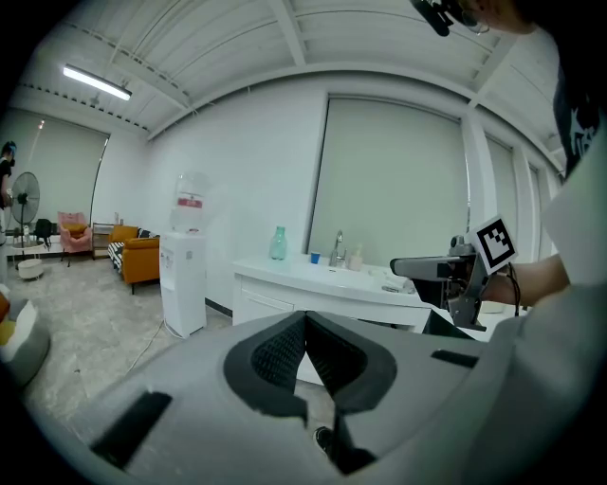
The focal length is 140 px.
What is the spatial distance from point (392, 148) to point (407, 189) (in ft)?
1.373

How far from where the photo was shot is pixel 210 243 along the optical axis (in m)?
1.381

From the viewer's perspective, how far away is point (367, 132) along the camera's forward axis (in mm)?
1093

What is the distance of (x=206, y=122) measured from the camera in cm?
145.9

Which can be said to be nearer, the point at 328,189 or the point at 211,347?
the point at 211,347

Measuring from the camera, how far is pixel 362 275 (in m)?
0.874

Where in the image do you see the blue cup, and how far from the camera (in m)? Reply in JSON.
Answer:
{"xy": [315, 257], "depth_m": 1.003}

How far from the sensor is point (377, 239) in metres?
1.105

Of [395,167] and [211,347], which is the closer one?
[211,347]

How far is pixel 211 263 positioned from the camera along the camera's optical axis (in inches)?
54.50

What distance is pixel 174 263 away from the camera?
2.653 ft

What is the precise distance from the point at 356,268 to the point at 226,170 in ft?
5.129

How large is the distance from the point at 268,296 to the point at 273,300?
0.106 feet

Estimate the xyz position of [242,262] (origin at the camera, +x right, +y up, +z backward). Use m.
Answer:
(-0.319, -0.115, -0.712)

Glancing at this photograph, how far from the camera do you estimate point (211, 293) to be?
139.9cm

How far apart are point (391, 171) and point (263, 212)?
1.183 m

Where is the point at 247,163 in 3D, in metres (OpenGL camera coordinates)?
(-0.556, 0.772, -1.262)

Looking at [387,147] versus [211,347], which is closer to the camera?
[211,347]
